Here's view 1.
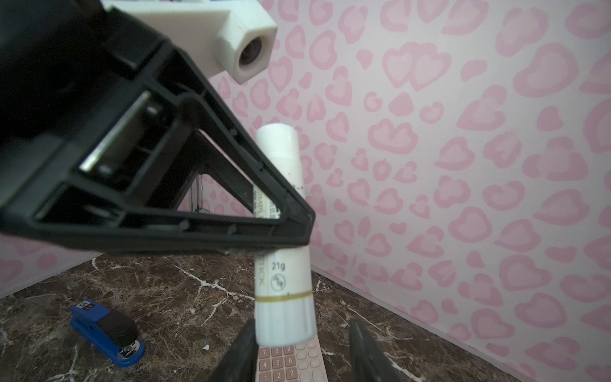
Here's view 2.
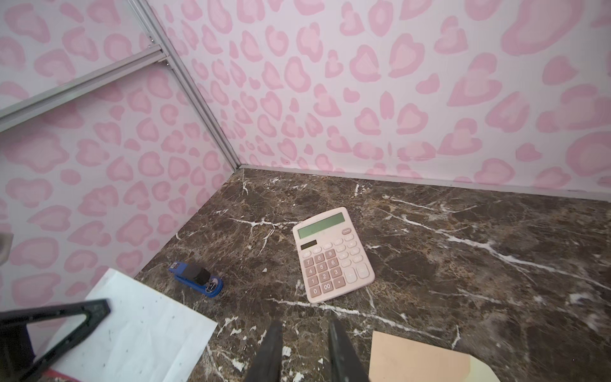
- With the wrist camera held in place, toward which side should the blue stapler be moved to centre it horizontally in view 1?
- right
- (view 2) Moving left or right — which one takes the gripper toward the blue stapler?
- left
